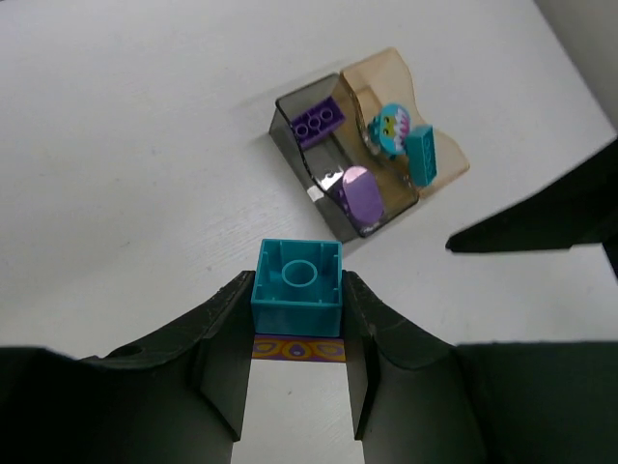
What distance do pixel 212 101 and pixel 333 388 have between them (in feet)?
1.083

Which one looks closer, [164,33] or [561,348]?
[561,348]

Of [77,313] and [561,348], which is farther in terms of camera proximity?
[77,313]

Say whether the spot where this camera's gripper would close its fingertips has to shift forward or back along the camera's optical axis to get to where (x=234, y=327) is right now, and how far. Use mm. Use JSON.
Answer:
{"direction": "back", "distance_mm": 46}

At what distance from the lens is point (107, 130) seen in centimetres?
37.1

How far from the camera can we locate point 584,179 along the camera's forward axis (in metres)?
0.149

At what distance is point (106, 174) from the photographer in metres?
0.363

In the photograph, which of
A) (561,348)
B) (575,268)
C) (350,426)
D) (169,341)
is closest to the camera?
(561,348)

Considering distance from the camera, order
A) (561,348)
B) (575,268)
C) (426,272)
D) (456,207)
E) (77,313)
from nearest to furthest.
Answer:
(561,348)
(77,313)
(426,272)
(456,207)
(575,268)

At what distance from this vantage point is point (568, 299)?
19.71 inches

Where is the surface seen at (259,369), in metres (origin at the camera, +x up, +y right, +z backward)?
(-0.130, -0.052, -0.370)

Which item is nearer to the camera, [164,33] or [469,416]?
[469,416]

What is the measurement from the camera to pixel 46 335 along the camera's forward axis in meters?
0.324

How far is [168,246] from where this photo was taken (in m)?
0.367

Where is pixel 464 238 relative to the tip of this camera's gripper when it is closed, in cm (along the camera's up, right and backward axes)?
(1.6, 7.8, -2.8)

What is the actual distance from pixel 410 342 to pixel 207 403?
0.146 ft

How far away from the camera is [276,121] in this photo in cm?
38.3

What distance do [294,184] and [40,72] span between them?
27.0 centimetres

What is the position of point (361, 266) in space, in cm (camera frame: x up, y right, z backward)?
(-3.2, 5.6, -42.2)

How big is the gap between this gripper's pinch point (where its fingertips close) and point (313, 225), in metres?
0.267

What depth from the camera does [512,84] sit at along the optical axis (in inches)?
21.53

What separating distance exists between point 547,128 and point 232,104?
1.492 feet

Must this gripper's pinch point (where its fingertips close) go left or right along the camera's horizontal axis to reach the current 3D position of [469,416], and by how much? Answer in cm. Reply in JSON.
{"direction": "right", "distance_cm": 2.0}

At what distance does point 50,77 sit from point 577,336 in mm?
683

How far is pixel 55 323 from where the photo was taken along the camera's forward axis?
32.8 centimetres

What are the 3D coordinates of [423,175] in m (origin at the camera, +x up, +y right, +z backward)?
(0.070, 0.126, -0.426)

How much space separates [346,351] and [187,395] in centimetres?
6.4
